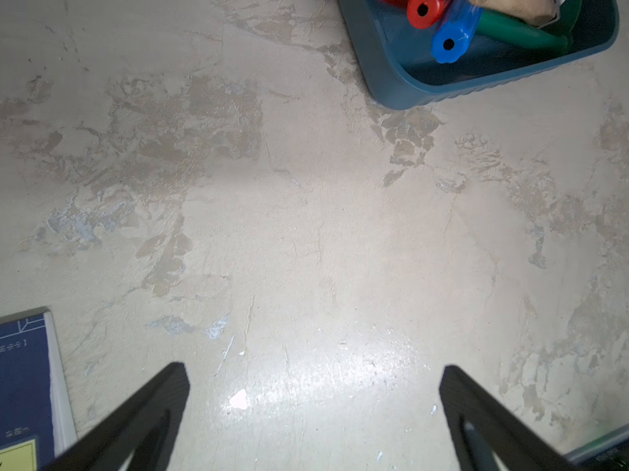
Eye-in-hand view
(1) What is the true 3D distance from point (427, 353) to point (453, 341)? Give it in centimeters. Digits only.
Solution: 3.6
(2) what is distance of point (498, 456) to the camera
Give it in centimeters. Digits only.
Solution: 7.1
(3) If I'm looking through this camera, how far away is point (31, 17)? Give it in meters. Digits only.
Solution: 0.234
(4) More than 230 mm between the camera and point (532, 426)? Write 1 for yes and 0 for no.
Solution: 1
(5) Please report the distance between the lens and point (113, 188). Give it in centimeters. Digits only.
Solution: 24.4
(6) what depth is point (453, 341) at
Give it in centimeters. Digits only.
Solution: 31.7
